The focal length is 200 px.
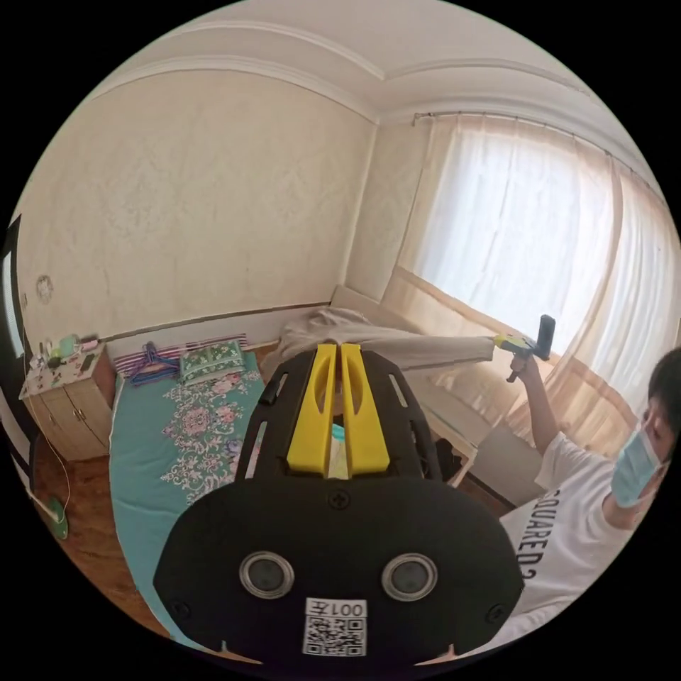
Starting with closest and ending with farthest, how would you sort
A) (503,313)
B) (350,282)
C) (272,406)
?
(272,406)
(503,313)
(350,282)

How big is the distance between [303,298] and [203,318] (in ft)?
3.225

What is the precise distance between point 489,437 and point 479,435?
0.271 ft

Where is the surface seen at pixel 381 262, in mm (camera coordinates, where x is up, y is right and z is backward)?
(776, 338, -1763)

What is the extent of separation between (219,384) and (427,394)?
1596 mm

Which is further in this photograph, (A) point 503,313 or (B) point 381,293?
(B) point 381,293

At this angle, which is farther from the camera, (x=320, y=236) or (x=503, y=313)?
(x=320, y=236)

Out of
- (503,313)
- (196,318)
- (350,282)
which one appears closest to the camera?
(503,313)

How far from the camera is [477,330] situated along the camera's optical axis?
117.0 centimetres

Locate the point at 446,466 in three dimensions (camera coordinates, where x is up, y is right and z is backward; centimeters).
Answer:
(-76.7, 64.1, -103.0)

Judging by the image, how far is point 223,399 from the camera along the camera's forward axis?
1.222 meters

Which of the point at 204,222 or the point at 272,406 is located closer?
the point at 272,406

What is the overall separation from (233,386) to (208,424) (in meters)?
0.377

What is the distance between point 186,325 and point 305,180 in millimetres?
1567

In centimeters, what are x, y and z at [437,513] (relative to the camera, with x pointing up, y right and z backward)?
(-4.8, 2.6, -4.1)

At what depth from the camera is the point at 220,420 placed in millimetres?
1077

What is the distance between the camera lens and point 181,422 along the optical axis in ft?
3.165

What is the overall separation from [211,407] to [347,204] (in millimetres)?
2124

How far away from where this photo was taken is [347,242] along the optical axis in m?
1.974

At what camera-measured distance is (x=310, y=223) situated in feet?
5.255

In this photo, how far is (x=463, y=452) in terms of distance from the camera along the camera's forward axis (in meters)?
1.158

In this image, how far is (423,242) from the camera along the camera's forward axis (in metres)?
1.405

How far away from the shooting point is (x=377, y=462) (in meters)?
0.062
